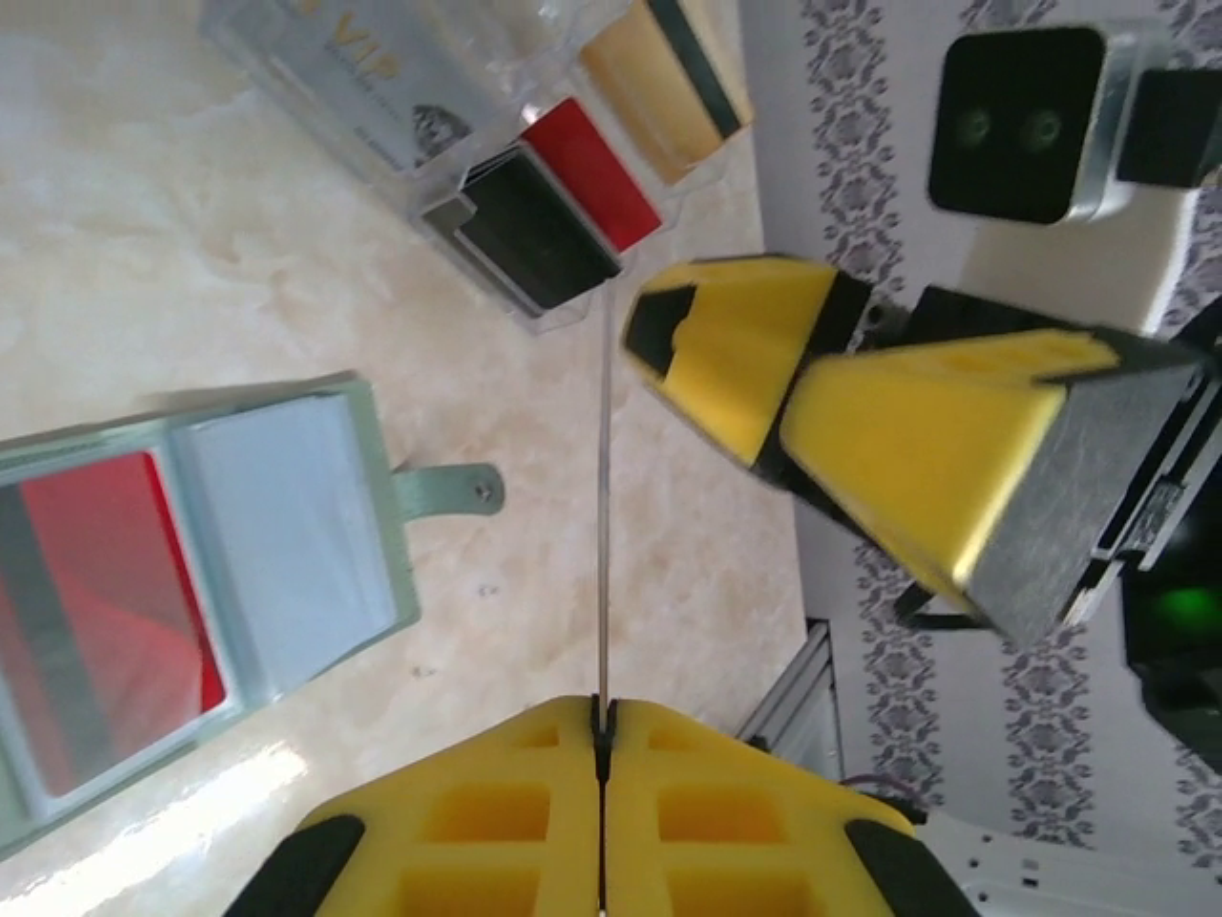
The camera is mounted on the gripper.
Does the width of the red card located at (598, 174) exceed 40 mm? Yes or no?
No
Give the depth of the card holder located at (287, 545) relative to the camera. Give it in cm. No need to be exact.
26 cm or so.
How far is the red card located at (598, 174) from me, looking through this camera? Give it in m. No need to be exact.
Roughly 0.34 m from the viewpoint.
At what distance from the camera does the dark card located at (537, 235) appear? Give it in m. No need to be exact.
0.34 m or so.
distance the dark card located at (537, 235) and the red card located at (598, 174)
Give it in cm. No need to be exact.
Best guess: 4 cm.
